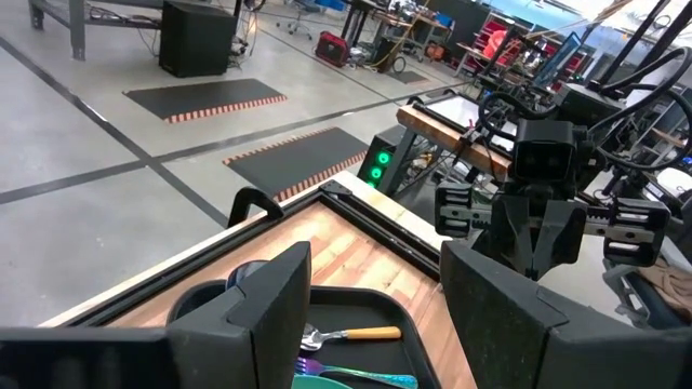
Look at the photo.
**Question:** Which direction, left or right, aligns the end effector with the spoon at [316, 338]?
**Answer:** left

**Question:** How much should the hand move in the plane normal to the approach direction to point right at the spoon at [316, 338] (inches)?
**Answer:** 2.2 in to the left and 11.9 in down

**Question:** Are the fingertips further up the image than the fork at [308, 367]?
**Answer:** yes

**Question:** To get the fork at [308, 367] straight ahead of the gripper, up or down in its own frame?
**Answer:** down

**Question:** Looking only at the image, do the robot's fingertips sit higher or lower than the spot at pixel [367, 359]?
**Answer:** higher

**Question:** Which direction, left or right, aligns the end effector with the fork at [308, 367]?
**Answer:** left

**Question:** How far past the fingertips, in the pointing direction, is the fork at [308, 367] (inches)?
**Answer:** 10.1 in

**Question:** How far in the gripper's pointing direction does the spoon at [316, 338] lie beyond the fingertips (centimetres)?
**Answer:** 30.0 cm

